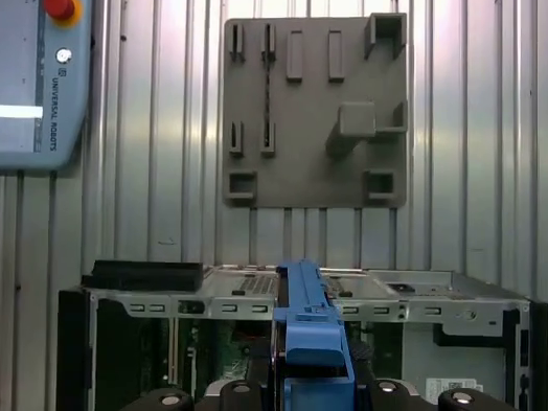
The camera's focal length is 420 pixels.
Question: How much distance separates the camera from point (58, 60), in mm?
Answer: 450 millimetres.

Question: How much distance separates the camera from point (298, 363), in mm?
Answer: 132 millimetres.

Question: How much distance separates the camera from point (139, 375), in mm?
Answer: 455 millimetres.

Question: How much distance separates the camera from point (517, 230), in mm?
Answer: 462 millimetres.

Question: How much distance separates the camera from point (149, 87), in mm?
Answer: 487 millimetres.

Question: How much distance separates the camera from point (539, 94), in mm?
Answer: 465 millimetres.

